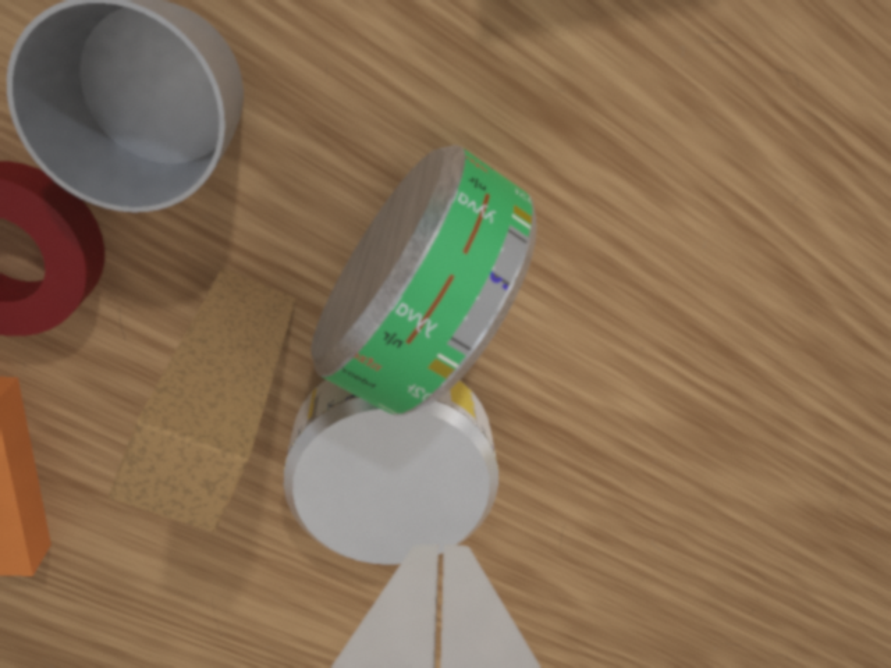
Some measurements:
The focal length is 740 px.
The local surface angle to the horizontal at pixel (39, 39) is 88 deg.
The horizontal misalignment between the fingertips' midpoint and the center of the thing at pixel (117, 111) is 10.4 cm.
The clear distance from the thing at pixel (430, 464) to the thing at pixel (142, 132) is 9.3 cm.
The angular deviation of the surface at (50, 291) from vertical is 90 deg.
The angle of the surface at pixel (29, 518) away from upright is 0 deg.
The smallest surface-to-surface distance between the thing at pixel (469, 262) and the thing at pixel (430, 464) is 0.9 cm.
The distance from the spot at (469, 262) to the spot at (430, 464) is 10.9 cm.
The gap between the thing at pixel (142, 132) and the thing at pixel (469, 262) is 5.4 cm.
